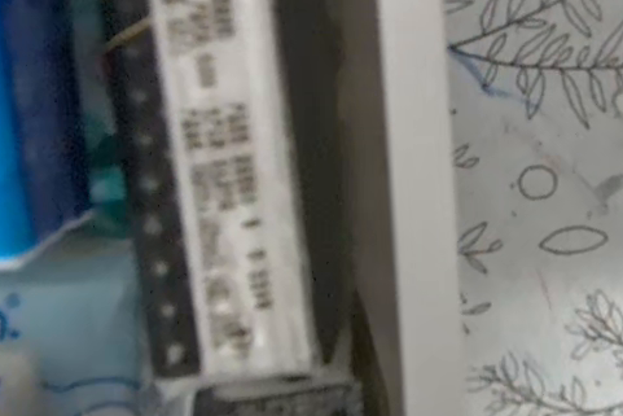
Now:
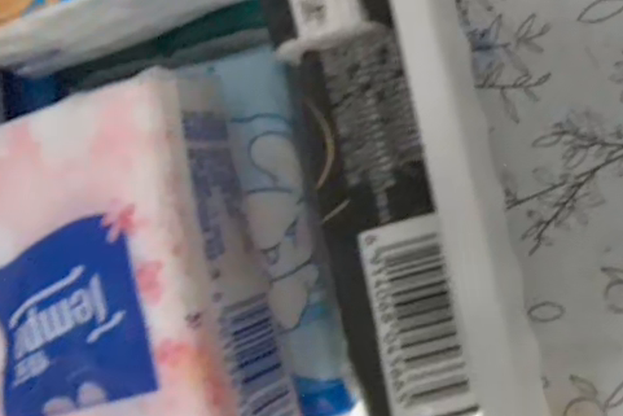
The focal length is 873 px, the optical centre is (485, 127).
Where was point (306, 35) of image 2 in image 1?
[213, 366]
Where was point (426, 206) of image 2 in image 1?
out of view
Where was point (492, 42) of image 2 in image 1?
hidden
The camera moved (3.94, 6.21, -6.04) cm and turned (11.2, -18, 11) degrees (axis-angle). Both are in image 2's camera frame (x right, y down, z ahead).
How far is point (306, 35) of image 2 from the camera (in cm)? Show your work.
In image 1: (213, 366)
Lens distortion: small, but non-square pixels can throw off triangulation
Depth by eye ≈ 15.6 cm
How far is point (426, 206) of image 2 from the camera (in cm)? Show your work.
In image 1: out of view, so can't triangulate
Depth by eye ≈ 14.9 cm
